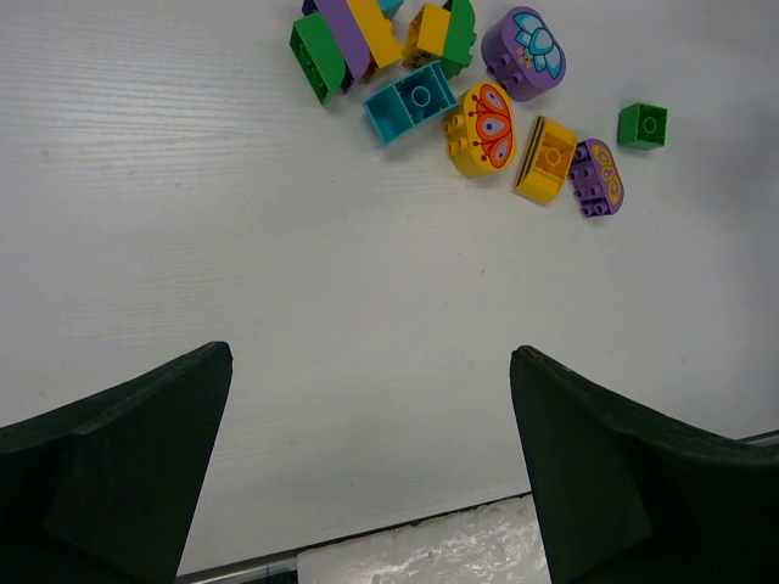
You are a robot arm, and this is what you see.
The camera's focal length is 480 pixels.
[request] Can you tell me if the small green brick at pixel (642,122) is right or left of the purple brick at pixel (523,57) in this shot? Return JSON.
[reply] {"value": "right"}
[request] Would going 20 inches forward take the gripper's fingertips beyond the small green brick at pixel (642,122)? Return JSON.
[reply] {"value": true}
